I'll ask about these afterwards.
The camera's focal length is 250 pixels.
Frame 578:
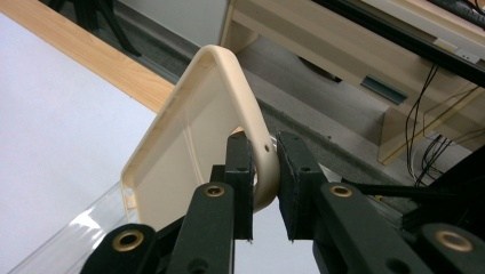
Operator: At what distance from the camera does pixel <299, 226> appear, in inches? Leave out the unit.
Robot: 3.1
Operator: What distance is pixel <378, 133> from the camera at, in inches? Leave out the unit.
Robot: 64.7
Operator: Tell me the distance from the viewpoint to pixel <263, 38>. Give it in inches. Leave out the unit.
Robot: 81.2
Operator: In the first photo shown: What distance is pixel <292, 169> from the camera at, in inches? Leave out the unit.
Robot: 3.2
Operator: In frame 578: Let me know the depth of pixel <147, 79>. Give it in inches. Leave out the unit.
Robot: 19.1
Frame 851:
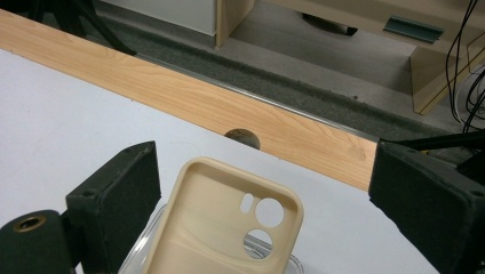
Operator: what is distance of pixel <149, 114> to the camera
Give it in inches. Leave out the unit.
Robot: 12.2
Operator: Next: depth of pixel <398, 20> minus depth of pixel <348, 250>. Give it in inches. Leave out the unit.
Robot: 31.3
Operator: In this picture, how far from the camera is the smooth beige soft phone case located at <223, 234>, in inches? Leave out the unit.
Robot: 6.3
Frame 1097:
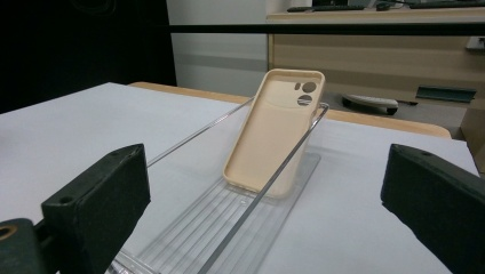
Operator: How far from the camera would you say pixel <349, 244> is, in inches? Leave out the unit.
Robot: 8.2
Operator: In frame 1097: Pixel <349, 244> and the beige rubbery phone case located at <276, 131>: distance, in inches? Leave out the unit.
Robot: 5.5
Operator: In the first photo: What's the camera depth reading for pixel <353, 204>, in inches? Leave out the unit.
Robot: 2.5
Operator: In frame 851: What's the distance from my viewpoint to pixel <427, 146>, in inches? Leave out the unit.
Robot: 39.9
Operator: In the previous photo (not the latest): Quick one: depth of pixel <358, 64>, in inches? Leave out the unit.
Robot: 60.3
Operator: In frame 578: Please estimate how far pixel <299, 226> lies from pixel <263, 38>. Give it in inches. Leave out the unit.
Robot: 85.2
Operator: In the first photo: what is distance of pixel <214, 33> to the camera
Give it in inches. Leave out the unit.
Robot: 57.8
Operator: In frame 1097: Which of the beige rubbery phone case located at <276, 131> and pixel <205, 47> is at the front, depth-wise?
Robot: beige rubbery phone case located at <276, 131>
